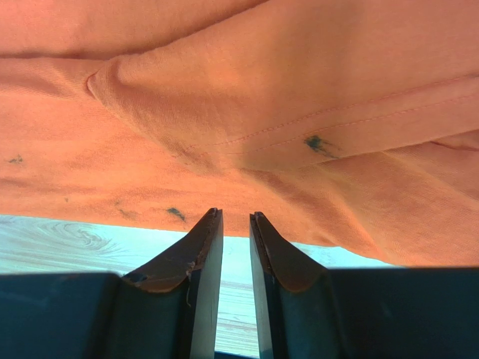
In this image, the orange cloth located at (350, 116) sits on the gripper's right.
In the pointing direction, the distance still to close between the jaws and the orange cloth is 24 mm.
